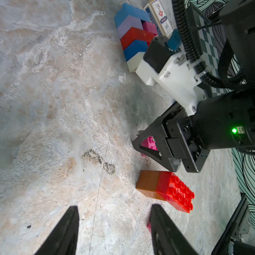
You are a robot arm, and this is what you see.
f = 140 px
To fit around the red brick located at (171,191), the fingers should spread 3.5 centimeters.
The red brick located at (171,191) has a depth from the camera of 19.4 centimeters.
The object referred to as the red brick located at (171,191) is roughly 6.6 centimeters long.
